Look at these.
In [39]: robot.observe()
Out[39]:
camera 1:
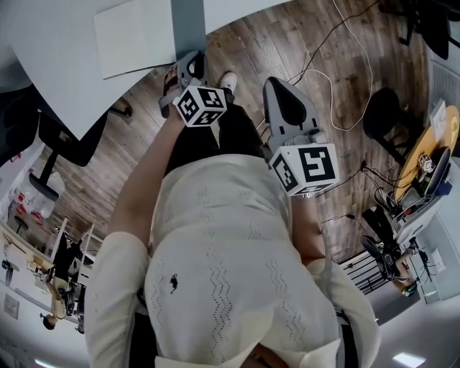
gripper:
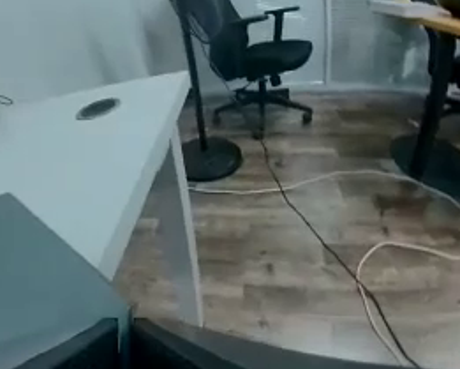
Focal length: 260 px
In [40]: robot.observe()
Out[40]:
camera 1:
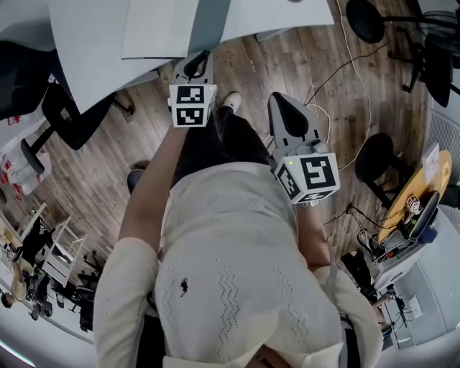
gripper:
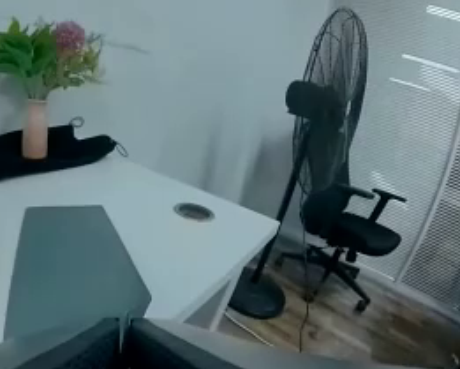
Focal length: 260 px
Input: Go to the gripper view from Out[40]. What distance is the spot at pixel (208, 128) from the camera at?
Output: Roughly 1.37 m from the viewpoint.
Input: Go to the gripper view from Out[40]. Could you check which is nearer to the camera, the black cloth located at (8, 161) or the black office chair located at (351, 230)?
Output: The black cloth.
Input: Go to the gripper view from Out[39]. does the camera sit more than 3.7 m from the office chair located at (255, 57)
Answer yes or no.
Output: no
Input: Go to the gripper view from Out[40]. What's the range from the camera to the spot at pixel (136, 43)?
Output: The spot at pixel (136, 43) sits about 0.77 m away.
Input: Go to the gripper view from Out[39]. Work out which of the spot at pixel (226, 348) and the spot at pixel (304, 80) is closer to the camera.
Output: The spot at pixel (226, 348), by the look of it.
